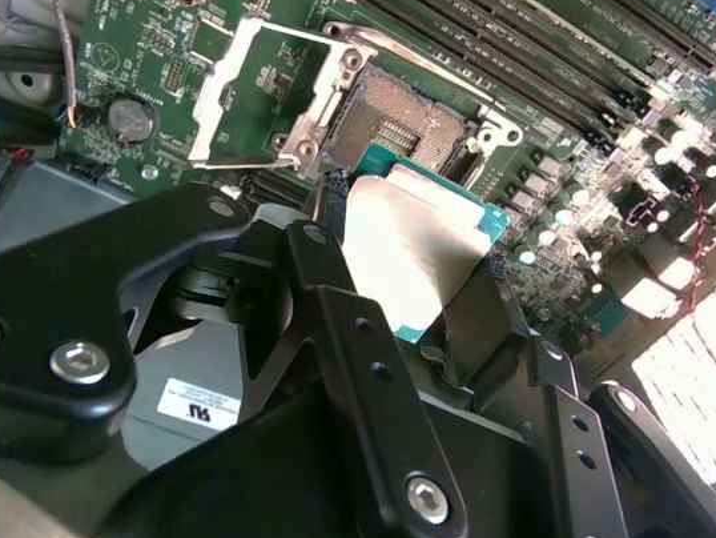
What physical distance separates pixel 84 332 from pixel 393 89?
19.5 centimetres

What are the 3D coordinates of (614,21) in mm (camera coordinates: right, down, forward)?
(107, -103, 217)

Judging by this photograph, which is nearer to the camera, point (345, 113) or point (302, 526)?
point (302, 526)

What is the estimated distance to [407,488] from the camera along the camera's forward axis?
0.063 meters

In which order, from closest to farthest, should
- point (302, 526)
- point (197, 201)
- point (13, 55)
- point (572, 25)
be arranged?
point (302, 526) < point (197, 201) < point (572, 25) < point (13, 55)

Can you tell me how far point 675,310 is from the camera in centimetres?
26.3

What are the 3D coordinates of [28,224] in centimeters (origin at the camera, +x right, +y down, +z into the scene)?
(-14.2, -1.9, 22.7)

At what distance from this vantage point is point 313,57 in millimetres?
232

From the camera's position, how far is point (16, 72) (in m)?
0.251

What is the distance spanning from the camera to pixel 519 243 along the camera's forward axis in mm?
279

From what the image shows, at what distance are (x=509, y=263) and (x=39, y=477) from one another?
0.258 meters

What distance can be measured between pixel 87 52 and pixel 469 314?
0.206m

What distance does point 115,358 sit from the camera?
0.219 feet

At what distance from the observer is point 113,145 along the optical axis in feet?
0.850

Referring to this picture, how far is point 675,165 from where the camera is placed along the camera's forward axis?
9.92 inches

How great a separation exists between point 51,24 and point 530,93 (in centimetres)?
22.3

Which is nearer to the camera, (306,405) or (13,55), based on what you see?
(306,405)

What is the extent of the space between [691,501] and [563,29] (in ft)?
0.632

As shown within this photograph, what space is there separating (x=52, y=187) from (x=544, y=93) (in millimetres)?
233

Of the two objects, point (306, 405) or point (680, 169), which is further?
point (680, 169)

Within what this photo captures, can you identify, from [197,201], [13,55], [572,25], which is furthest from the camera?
[13,55]

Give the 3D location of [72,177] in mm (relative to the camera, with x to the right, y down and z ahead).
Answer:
(-142, -45, 262)

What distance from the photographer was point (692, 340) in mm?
250
